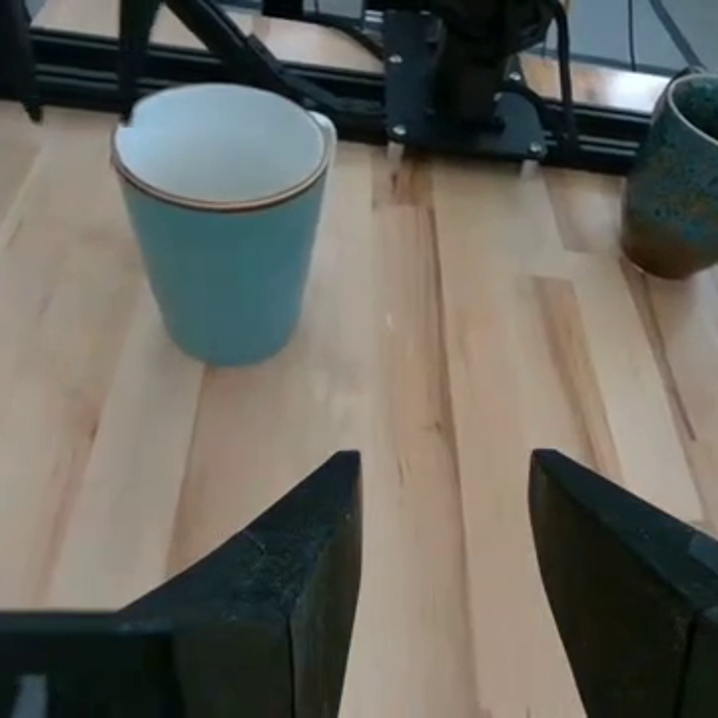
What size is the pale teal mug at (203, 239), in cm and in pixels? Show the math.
Real size ~ 13.3 cm
Edges: (181, 345), (235, 87)
Size in pixels = sqrt((235 - 181)**2 + (345 - 87)**2) = 264 px
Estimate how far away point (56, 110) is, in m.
0.474
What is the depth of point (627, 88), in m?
0.623
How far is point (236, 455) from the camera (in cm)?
32.6
